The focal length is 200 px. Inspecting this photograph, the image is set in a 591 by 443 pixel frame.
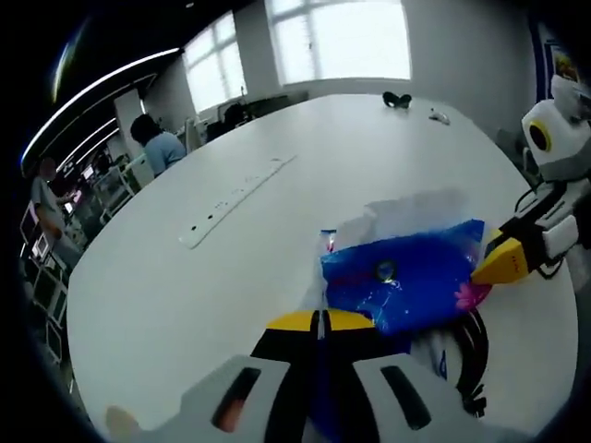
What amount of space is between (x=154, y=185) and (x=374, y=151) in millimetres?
718

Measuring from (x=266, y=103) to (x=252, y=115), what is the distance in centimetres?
31.9

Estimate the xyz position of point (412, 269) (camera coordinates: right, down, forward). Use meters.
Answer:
(0.066, 0.028, 0.120)

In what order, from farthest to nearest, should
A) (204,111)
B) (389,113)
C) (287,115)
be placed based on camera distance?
(204,111)
(287,115)
(389,113)

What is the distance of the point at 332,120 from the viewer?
2.109 ft

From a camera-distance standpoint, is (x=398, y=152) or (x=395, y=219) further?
(x=398, y=152)

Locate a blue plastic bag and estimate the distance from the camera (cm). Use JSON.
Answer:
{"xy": [406, 277], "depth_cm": 11.9}

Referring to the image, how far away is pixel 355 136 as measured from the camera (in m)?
0.471

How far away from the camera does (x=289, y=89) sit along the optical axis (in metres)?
2.179

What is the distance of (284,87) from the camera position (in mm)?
2179

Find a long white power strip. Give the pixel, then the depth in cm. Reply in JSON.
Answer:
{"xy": [235, 199], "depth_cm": 31.1}

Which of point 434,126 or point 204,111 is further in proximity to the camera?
point 204,111

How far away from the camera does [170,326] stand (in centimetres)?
15.0

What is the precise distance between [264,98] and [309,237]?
118.47 inches

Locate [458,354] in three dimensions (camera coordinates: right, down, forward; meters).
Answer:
(0.116, 0.103, 0.101)

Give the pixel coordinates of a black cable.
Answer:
(470,354)

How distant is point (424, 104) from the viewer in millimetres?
957

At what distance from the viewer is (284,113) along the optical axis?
91.9 centimetres

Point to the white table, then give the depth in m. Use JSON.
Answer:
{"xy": [185, 286], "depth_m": 0.189}

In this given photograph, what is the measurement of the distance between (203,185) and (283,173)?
19.8cm

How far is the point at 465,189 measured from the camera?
0.826ft
